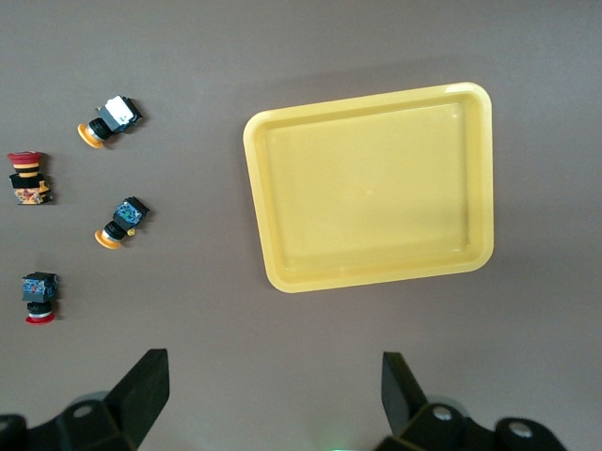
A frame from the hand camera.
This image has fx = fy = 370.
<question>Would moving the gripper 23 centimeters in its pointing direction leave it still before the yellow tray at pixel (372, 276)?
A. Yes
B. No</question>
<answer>A</answer>
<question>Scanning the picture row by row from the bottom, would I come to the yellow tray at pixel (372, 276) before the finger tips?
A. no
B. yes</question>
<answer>A</answer>
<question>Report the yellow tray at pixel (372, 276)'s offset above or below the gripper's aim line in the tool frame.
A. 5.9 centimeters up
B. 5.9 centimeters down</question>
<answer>B</answer>
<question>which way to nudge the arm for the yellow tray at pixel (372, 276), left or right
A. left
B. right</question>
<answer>B</answer>
